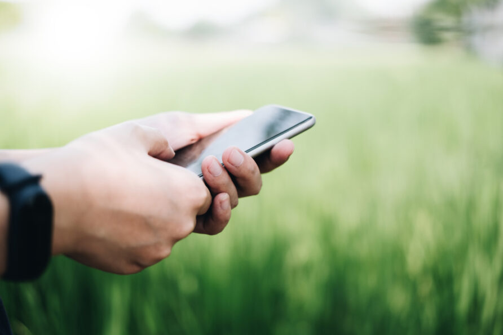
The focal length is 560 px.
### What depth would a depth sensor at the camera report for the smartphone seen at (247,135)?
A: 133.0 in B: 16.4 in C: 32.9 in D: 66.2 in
B: 16.4 in

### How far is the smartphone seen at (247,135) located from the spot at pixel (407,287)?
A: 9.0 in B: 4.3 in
A: 9.0 in

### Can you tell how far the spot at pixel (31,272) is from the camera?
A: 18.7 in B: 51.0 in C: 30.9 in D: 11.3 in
D: 11.3 in

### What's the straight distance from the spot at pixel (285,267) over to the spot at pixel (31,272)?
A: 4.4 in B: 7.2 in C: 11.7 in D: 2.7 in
C: 11.7 in

